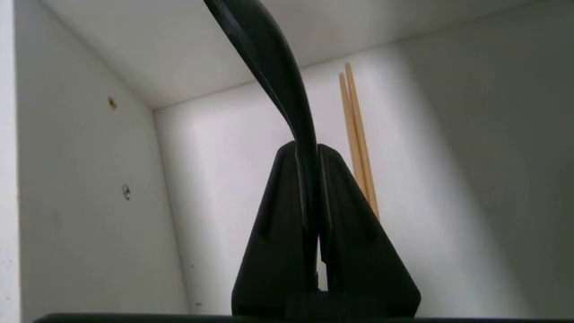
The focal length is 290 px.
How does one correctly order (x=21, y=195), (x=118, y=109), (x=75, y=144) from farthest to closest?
(x=118, y=109) > (x=75, y=144) > (x=21, y=195)

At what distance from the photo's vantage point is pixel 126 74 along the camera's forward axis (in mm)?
206

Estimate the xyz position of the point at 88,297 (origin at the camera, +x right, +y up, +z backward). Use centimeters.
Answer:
(-8.5, -6.0, -12.6)

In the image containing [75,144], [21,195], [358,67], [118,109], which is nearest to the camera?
[21,195]

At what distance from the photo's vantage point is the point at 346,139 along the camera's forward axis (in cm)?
25.2

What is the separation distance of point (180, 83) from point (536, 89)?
0.298 metres

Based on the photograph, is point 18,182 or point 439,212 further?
point 439,212

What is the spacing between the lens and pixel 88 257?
132mm

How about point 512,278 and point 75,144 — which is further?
point 512,278

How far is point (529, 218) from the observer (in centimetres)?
22.1

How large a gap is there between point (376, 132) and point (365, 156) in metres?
0.025

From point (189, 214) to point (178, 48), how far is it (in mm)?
126

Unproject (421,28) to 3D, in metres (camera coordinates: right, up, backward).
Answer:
(0.114, 0.110, -0.247)

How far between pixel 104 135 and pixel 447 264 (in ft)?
0.808

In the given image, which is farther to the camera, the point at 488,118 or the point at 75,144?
the point at 488,118

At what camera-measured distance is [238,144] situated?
25.2 cm

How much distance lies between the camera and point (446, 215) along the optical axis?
0.226 m

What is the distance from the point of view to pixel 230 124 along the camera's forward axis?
0.255 metres

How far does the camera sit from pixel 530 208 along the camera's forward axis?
223 mm

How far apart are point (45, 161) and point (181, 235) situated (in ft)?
0.407

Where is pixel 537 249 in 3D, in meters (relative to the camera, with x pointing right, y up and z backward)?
(0.184, -0.067, -0.213)

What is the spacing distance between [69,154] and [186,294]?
13.2 centimetres

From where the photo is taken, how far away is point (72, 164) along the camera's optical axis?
0.455 ft
